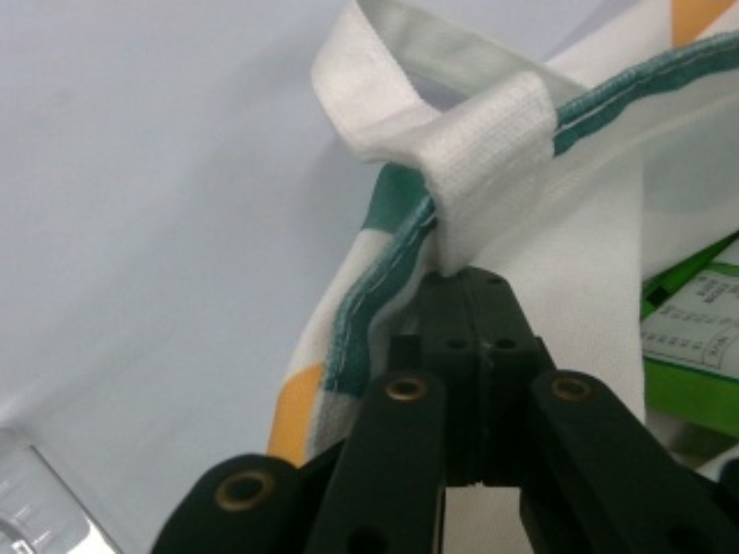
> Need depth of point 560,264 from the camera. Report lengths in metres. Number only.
0.135
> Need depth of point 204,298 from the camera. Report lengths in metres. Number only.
0.181
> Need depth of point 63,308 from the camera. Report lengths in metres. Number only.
0.177
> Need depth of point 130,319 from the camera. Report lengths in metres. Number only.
0.178
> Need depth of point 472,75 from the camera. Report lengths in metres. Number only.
0.190
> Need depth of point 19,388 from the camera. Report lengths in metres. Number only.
0.169
